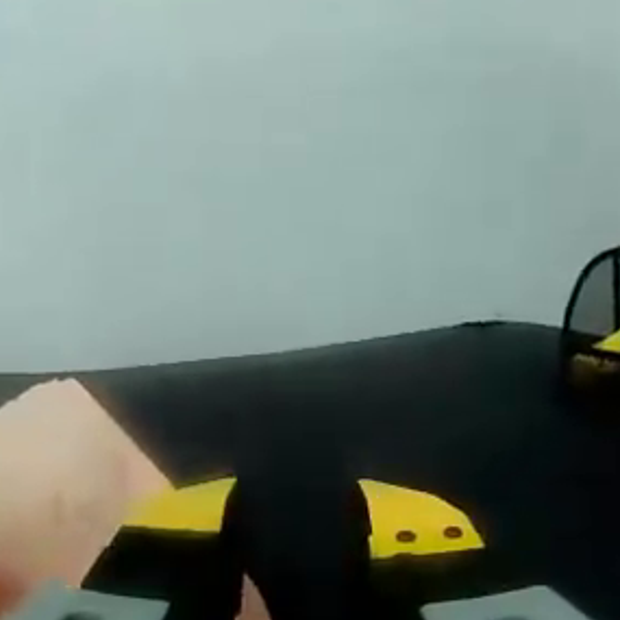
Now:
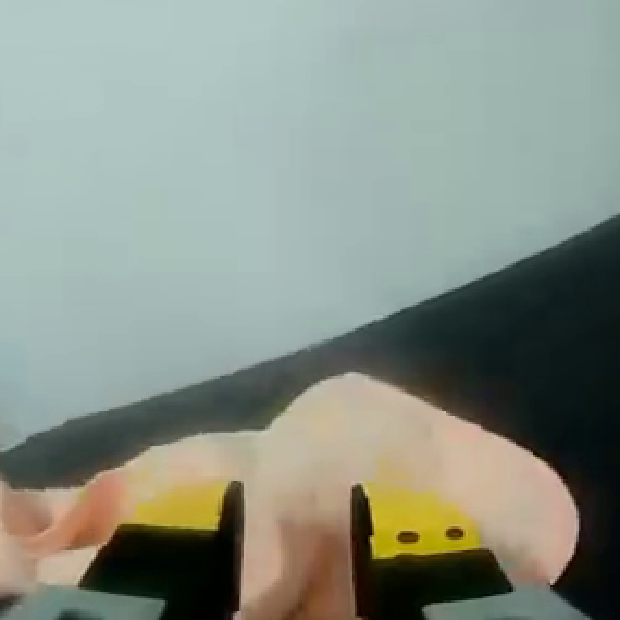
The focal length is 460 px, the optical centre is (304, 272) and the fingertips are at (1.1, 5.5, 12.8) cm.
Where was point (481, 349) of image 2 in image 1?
[209, 416]
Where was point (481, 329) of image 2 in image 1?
[217, 399]
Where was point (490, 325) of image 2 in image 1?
[232, 402]
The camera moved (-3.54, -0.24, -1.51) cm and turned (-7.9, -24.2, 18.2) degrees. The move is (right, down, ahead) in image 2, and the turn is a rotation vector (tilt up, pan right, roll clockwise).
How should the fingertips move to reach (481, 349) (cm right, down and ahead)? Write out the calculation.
Match in image 1: (209, 416)
Lens distortion: too large to triangulate
Depth ≈ 31.5 cm
Right of the camera ≈ 13.0 cm
Down from the camera ≈ 5.6 cm
From the fingertips = (right, down, depth) − fingertips = (13.0, 5.6, 31.5) − (1.1, 5.5, 12.8) = (11.9, 0.1, 18.7) cm
Would the fingertips close on that exact spot? no
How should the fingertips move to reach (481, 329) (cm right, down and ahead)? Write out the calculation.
Match in image 1: (217, 399)
Lens distortion: too large to triangulate
Depth ≈ 34.9 cm
Right of the camera ≈ 14.3 cm
Down from the camera ≈ 4.6 cm
From the fingertips = (right, down, depth) − fingertips = (14.3, 4.6, 34.9) − (1.1, 5.5, 12.8) = (13.2, -0.9, 22.1) cm
Would the fingertips close on that exact spot? no
